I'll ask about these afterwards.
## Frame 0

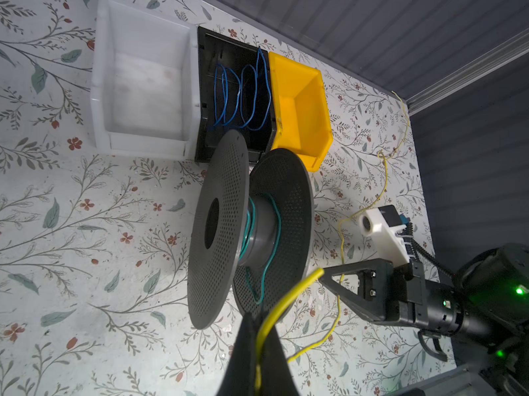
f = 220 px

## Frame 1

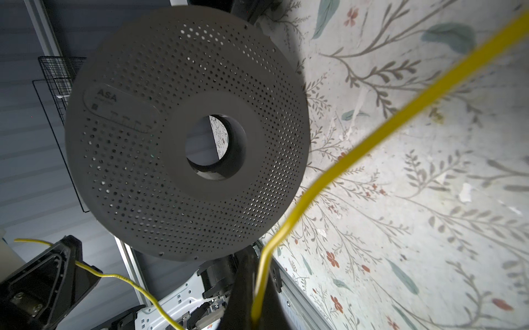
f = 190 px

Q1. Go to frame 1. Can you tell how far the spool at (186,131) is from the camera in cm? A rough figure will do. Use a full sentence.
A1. The scene depth at the spool at (186,131) is 15 centimetres.

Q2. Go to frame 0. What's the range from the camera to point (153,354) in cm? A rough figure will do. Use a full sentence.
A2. From the lens, point (153,354) is about 28 centimetres away.

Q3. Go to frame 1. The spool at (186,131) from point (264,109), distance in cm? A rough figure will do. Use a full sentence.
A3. Between the spool at (186,131) and point (264,109), the distance is 7 centimetres.

